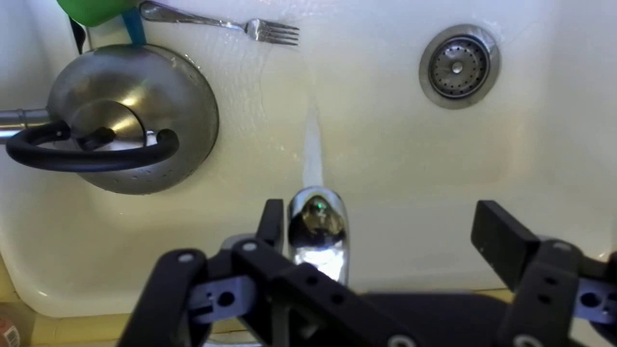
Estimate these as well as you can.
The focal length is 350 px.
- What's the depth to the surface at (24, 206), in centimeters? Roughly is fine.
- Approx. 42 centimeters
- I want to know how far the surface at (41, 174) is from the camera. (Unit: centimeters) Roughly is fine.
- Approx. 44 centimeters
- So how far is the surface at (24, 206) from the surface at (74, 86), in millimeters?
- Approx. 162 millimeters
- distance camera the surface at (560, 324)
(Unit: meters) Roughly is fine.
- Approx. 0.07 meters
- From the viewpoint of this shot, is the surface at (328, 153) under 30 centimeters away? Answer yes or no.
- No
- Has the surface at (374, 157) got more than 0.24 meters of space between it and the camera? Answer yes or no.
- Yes
